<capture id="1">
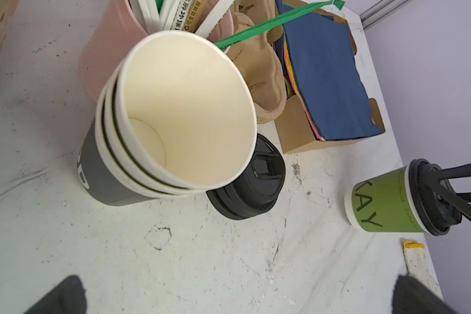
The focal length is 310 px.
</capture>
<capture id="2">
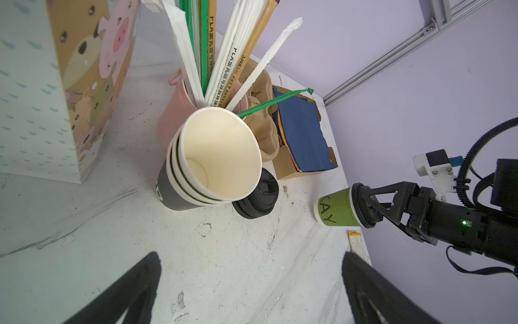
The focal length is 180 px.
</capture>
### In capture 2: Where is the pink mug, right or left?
Left.

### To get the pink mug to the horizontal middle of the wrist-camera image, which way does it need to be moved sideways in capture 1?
Right.

